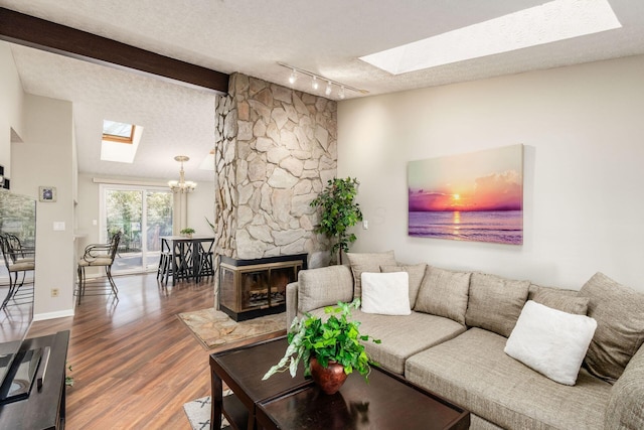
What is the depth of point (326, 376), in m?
1.51
